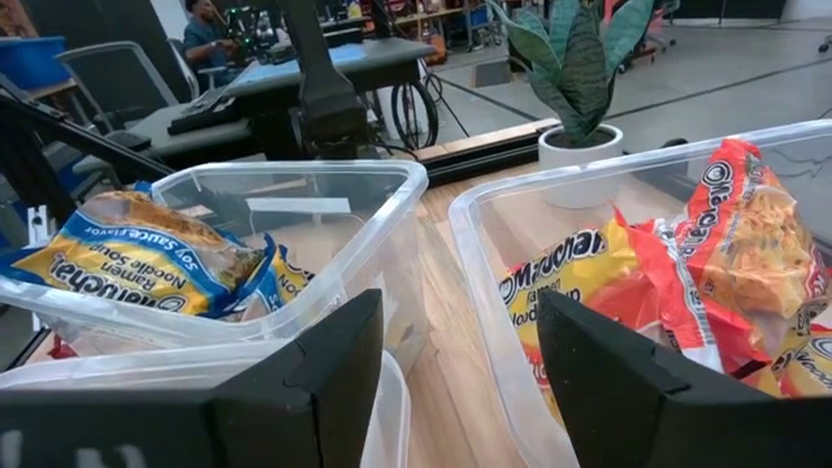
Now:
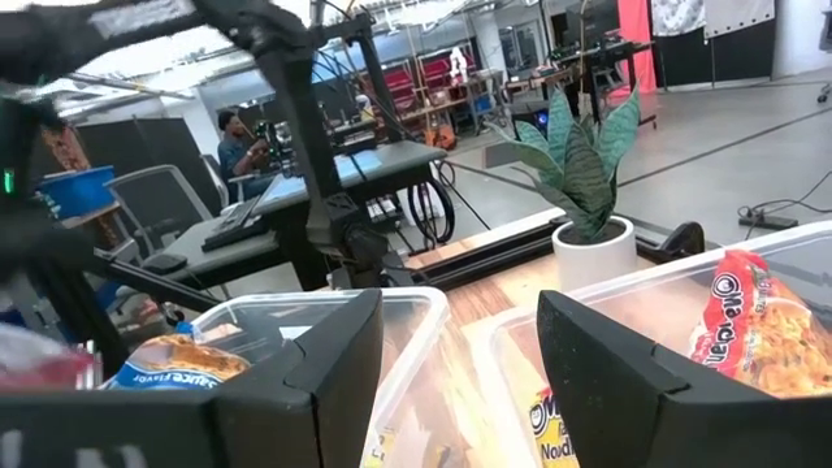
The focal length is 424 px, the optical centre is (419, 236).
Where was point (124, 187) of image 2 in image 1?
[79, 63]
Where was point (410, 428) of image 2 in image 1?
hidden
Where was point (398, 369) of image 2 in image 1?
[366, 231]
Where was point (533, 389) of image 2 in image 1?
[506, 265]
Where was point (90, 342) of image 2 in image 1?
[42, 206]
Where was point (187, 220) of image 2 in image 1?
[152, 106]
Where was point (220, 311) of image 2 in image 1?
[182, 176]
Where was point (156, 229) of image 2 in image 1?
[119, 115]
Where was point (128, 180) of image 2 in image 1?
[82, 54]
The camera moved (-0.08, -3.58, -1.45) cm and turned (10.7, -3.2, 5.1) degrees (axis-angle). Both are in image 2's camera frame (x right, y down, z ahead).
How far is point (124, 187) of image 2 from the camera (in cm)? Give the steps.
Same point in image 1: (79, 63)
Lens distortion: small
With the camera's turn undone = (79, 63) rotated by (-10.7, 3.2, -5.1) degrees = (122, 181)
Shift in y = 181 - 187 = -6 px, too small to triangulate
Depth by eye: about 224.8 cm
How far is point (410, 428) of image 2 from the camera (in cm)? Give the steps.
Same point in image 1: hidden, so can't triangulate
Depth by eye: about 26.7 cm
